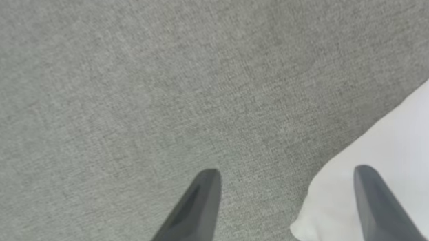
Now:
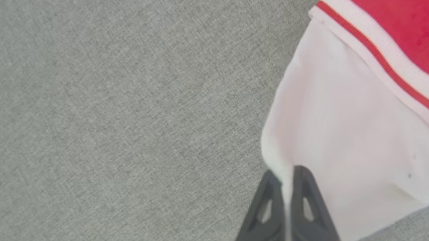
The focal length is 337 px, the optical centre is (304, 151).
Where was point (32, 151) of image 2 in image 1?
[59, 88]
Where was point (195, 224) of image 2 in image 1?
[264, 225]
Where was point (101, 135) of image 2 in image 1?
[161, 93]
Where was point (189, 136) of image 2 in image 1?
[280, 123]
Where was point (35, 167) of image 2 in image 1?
[61, 110]
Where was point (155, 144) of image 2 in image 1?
[234, 123]
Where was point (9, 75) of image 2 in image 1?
out of view
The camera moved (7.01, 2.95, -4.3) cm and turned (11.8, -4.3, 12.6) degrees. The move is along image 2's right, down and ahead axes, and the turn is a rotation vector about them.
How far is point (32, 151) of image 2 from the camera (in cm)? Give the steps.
Same point in image 1: (59, 88)
Lens distortion: too large to triangulate
Estimated depth ≈ 21.8 cm
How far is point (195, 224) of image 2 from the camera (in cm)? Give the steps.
Same point in image 1: (264, 225)
Lens distortion: small
Corrected for the turn = (264, 225) rotated by (-11.8, 4.3, -12.6) degrees = (314, 306)
Parallax in x = 314 - 195 = 119 px
Pixels from centre = 314 - 304 = 10 px
Depth = (focal length * move right - pixels from centre * move ahead) / parallax = (337 * 7.01 - 10 * (-4.3)) / 119 = (2362.37 - (-43)) / 119 = 2405.37 / 119 = 20.2 cm
